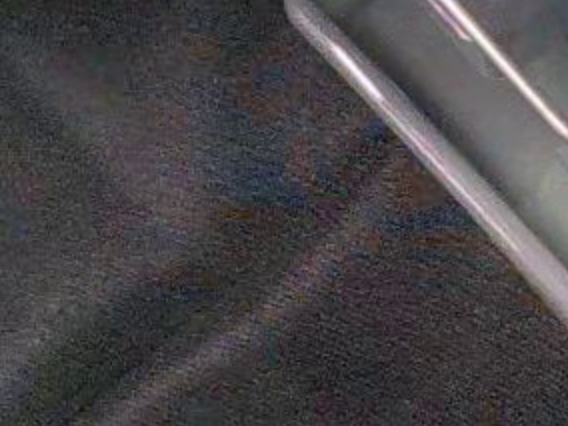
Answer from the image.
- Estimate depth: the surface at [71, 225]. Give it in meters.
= 0.224
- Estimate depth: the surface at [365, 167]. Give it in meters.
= 0.215
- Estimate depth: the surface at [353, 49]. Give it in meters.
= 0.204
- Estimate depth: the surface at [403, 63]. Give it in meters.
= 0.208
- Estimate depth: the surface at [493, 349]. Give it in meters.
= 0.193
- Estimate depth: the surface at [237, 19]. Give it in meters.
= 0.234
